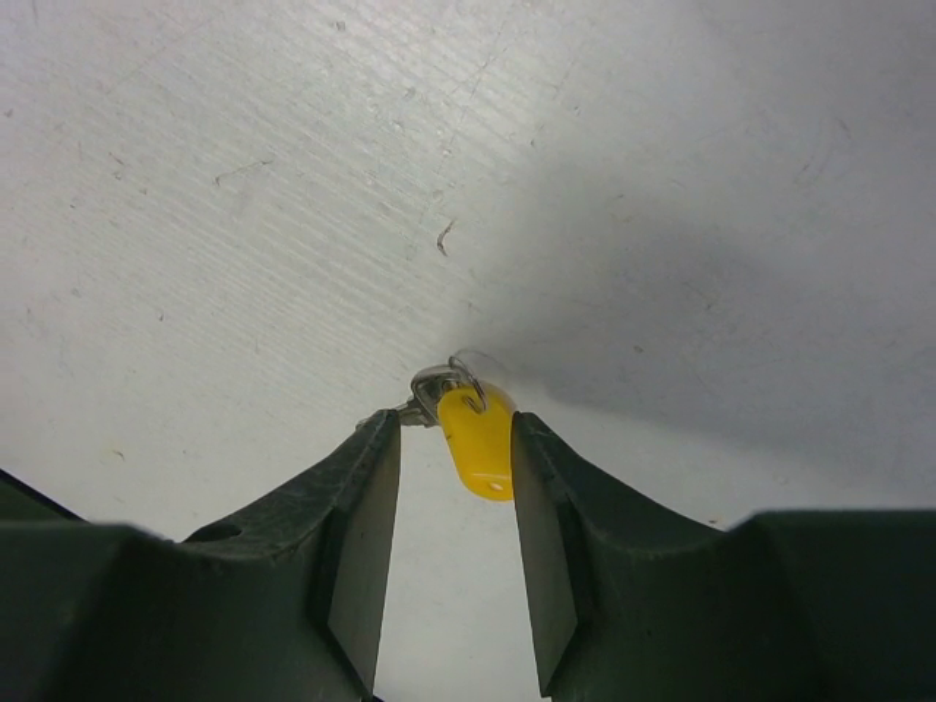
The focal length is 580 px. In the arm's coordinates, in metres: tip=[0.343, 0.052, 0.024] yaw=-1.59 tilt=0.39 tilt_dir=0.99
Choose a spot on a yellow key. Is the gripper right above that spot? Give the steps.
Yellow key: pixel (476, 424)
Spot straight below the gripper: (474, 381)
Error right in the picture ~ 0.002 m
Error up in the picture ~ -0.012 m
Picture right, in the arm's axes = (cos(yaw), sin(yaw)) = (cos(-1.59), sin(-1.59)) = (-0.019, -1.000)
Picture up, in the arm's axes = (-sin(yaw), cos(yaw)) = (1.000, -0.019)
Move = error right * picture right + error up * picture up = 0.002 * (-0.019, -1.000) + (-0.012) * (1.000, -0.019) = (-0.012, -0.002) m
Goal = tip + move = (0.343, 0.052) + (-0.012, -0.002) = (0.331, 0.050) m
Distance to move = sqrt((-0.012)**2 + (-0.002)**2) = 0.012 m
Lined up (within 0.02 m)? 0.012 < 0.02, so yes
